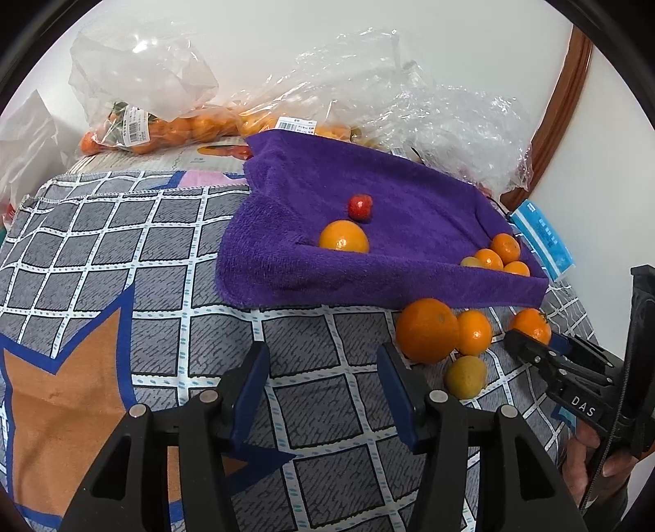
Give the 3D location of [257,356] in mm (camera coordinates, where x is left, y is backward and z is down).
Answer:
(27, -99, 30)

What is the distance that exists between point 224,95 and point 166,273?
0.341 metres

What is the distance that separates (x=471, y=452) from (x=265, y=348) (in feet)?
0.447

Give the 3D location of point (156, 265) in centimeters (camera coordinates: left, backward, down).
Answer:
(10.4, -13.3, -1.2)

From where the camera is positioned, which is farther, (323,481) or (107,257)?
(107,257)

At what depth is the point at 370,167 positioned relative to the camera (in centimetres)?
29.0

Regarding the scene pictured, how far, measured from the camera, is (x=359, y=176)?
0.285 m

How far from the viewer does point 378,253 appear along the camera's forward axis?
19.6 centimetres

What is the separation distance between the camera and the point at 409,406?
71 millimetres

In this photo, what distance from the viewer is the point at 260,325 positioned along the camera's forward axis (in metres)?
0.130

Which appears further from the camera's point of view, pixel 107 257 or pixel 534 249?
pixel 534 249

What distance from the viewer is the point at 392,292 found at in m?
0.154

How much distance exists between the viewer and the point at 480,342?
0.145m

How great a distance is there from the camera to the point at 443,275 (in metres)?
0.155

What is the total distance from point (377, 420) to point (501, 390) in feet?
0.367

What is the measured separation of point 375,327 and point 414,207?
0.625 feet

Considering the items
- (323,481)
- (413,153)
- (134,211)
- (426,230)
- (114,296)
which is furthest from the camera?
(413,153)

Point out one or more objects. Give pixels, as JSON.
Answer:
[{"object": "checked cloth", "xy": [102, 254]}]
